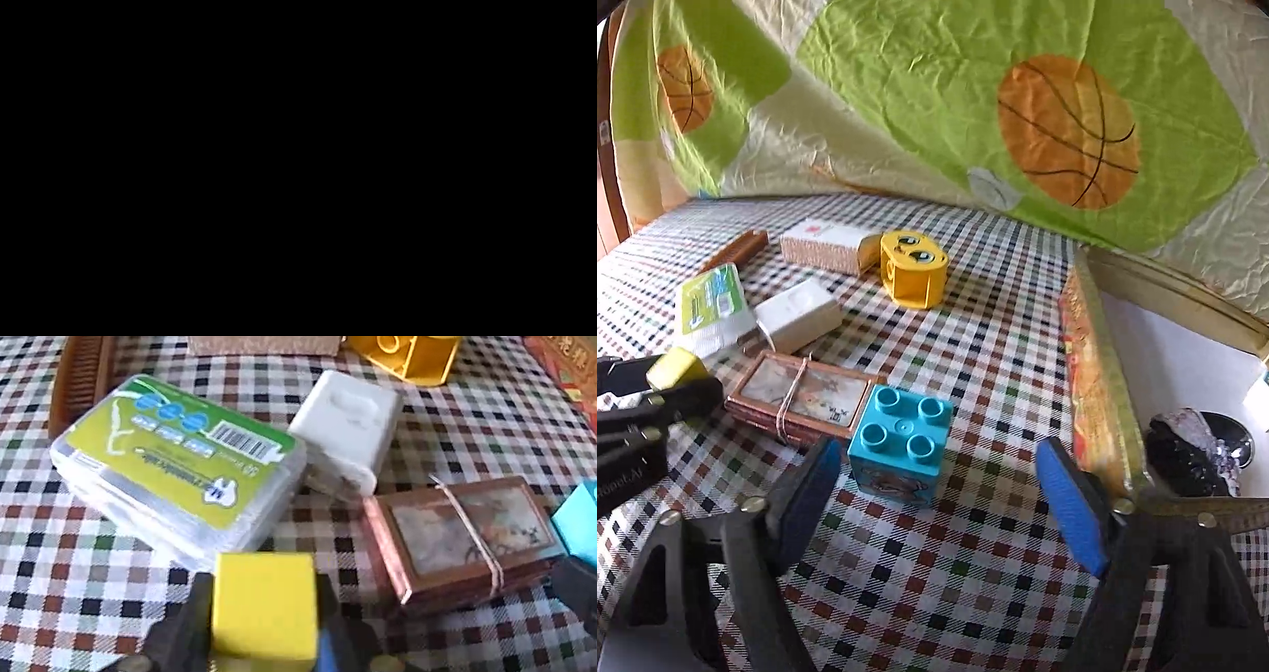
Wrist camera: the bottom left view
Looking at the white charger at <349, 438>, how wide is it (metres)?
0.036 m

Order the brown comb at <84, 372> and the yellow cube at <265, 615> by distance to the camera: which is closest?
the yellow cube

What's the camera's distance to the white charger at <349, 438> (metres)?
0.148 m

How far are the yellow cube at <265, 615> and the brown comb at <84, 372> from each other (metres)?
0.144 m

